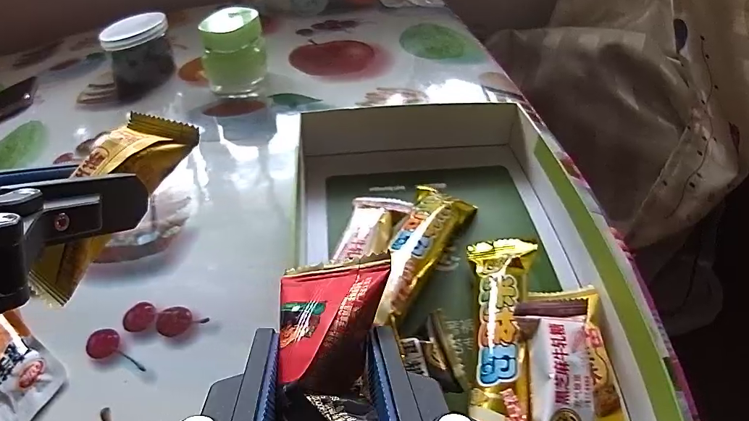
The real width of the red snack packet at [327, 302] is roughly one inch.
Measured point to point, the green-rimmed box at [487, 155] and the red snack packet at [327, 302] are eight inches apart.
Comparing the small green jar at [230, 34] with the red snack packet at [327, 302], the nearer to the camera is the red snack packet.
